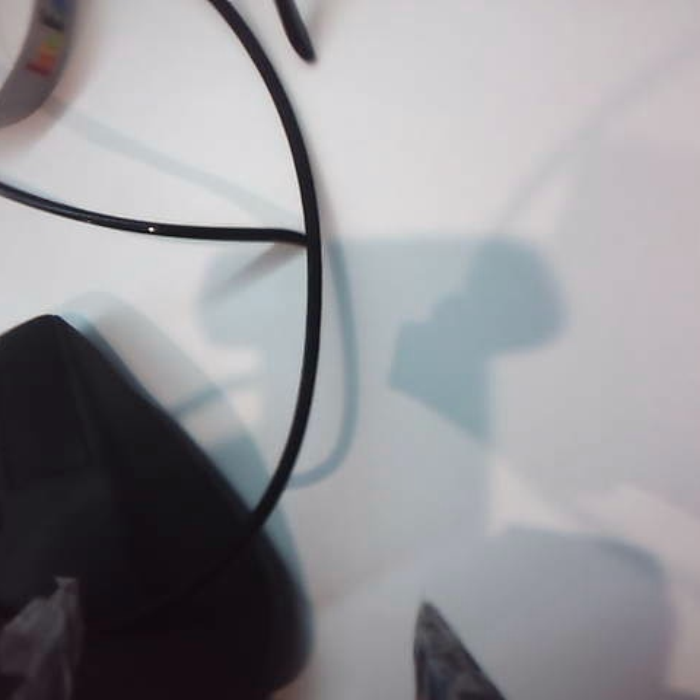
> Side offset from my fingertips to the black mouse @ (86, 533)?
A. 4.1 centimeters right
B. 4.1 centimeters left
B
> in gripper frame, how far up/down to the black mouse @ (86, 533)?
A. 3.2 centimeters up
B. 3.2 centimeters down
B
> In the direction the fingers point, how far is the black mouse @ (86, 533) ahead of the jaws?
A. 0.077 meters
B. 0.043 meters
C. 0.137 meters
B
